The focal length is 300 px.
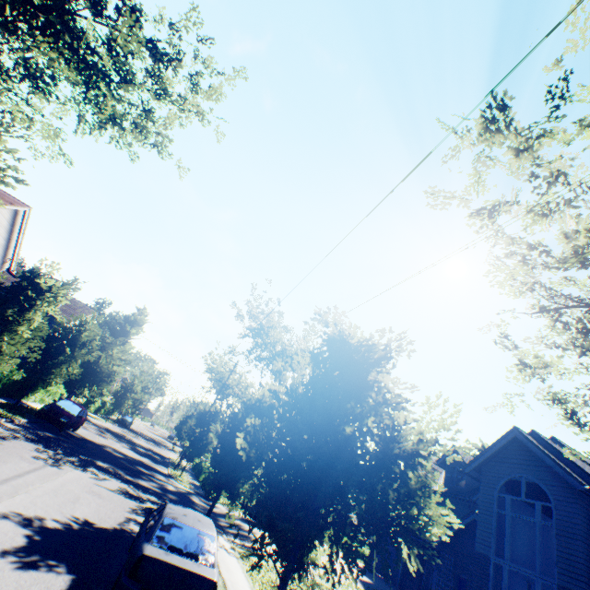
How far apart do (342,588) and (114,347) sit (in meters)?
23.1

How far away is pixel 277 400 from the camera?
5523 millimetres

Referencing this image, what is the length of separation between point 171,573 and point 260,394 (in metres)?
7.86

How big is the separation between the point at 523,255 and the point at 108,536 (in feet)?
41.5

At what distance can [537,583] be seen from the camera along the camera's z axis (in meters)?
10.8

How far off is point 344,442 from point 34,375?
1954 centimetres

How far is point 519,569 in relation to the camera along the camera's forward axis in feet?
37.4

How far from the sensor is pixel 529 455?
43.7 feet

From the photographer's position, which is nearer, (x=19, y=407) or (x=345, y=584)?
(x=345, y=584)

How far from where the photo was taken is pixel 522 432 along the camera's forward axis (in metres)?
13.6

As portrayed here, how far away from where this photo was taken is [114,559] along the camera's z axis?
748 centimetres

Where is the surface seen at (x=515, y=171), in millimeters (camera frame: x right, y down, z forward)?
(4643, -2588, 6203)

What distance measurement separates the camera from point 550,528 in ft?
50.7

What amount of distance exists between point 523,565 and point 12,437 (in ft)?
78.8

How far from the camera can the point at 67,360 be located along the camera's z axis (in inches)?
703

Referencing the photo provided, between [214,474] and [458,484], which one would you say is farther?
[458,484]

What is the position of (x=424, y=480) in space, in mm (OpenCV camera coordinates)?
(2451, 3515, 5582)

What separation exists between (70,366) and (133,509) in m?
10.4

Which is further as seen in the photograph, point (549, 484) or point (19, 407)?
point (19, 407)

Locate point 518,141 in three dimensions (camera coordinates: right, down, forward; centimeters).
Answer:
(514, -353, 678)

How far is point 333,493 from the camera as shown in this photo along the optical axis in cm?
524

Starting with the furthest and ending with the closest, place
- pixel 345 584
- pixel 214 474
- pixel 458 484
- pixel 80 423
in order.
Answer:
1. pixel 458 484
2. pixel 80 423
3. pixel 345 584
4. pixel 214 474

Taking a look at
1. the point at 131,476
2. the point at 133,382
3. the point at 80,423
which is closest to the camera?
the point at 131,476
